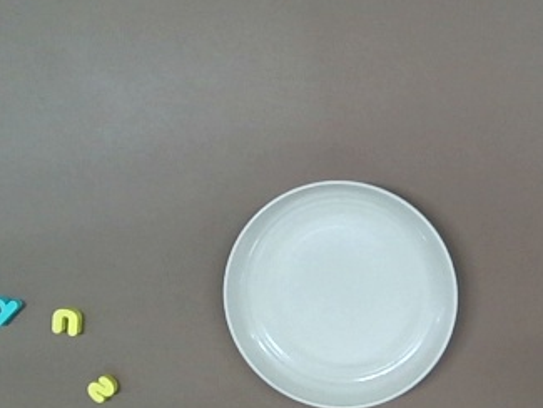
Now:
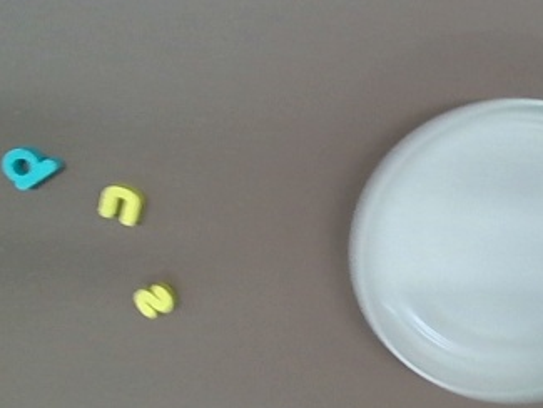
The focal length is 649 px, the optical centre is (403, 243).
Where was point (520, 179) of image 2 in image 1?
[334, 241]
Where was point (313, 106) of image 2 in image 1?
[182, 223]
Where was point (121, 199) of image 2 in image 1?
[66, 318]
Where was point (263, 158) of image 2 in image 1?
[157, 266]
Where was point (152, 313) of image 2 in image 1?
[102, 399]
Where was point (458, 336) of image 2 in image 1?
[325, 368]
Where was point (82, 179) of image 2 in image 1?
[38, 310]
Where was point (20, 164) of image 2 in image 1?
out of view
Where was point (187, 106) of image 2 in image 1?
[99, 242]
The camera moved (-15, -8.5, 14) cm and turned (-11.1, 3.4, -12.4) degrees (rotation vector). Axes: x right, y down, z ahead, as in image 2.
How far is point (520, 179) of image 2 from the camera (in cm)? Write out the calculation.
In image 1: (334, 241)
Lens distortion: small
With the camera's turn undone = (334, 241) rotated by (11.1, -3.4, 12.4) degrees = (309, 94)
Parallax in x = 309 - 520 = -211 px
Pixels from centre = 309 - 403 = -94 px
Depth = (focal length * move right - pixels from centre * move ahead) / parallax = (649 * (-15) - (-94) * 14) / (-211) = (-9735 - (-1316)) / (-211) = -8419 / (-211) = 39.9 cm
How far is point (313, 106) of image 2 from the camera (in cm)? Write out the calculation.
In image 1: (182, 223)
Lens distortion: small
With the camera's turn undone = (182, 223) rotated by (11.1, -3.4, 12.4) degrees = (154, 39)
Parallax in x = 154 - 313 = -159 px
Pixels from centre = 154 - 403 = -249 px
Depth = (focal length * move right - pixels from centre * move ahead) / parallax = (649 * (-15) - (-249) * 14) / (-159) = (-9735 - (-3486)) / (-159) = -6249 / (-159) = 39.3 cm
